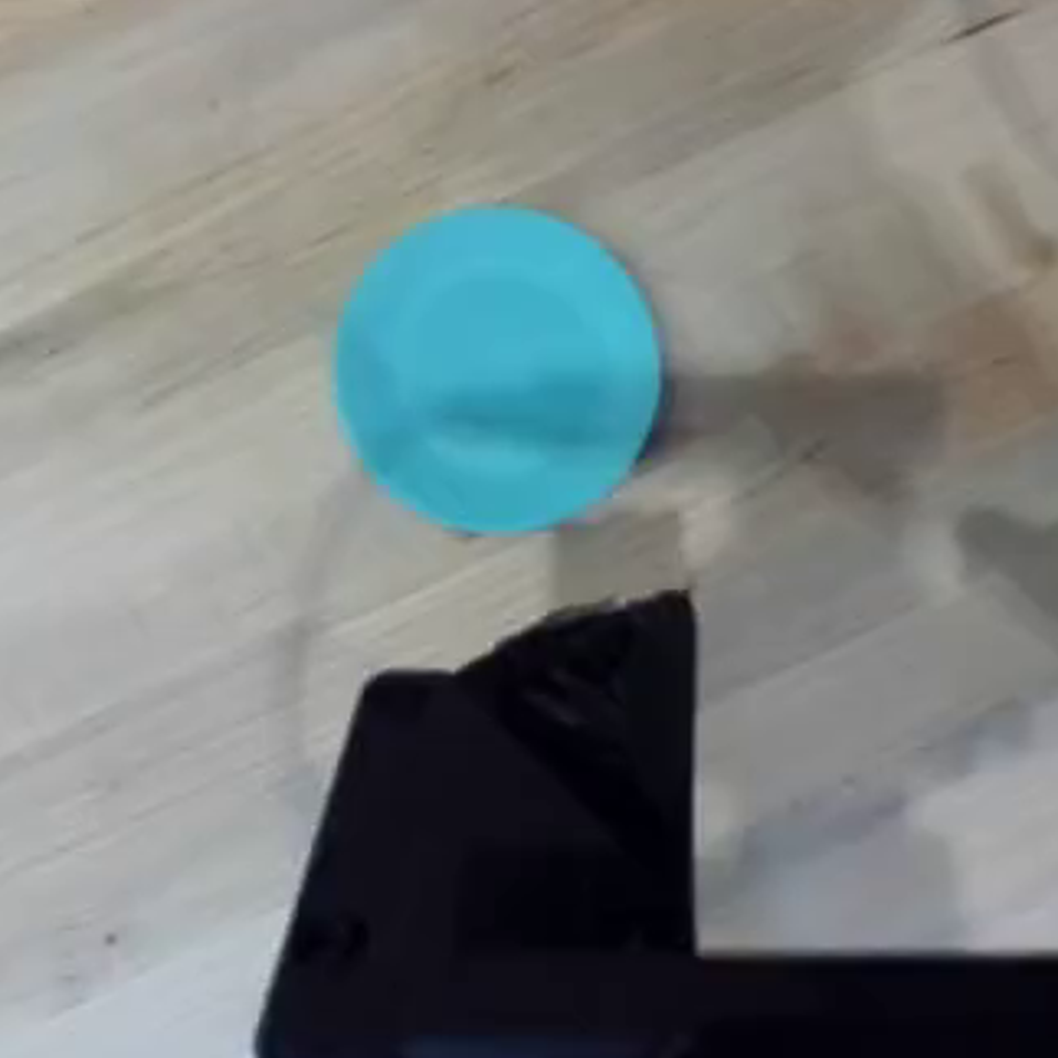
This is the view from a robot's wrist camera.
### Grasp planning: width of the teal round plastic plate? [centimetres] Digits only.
11.4

